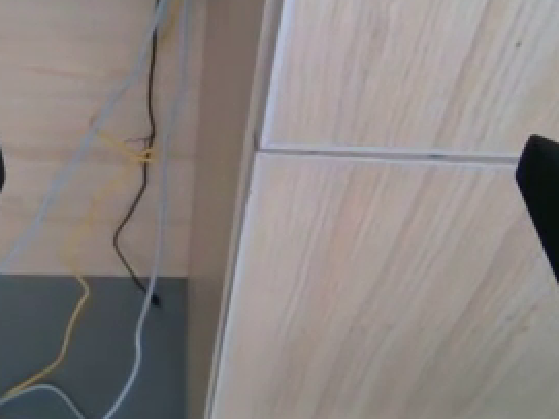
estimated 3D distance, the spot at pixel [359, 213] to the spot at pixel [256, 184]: 2.9 inches
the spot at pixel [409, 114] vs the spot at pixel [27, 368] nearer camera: the spot at pixel [409, 114]
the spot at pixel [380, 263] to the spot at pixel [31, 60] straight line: 23.2 inches
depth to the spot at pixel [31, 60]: 33.5 inches
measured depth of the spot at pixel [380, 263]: 18.6 inches
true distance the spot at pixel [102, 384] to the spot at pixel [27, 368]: 4.9 inches
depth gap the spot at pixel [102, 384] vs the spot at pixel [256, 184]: 26.8 inches
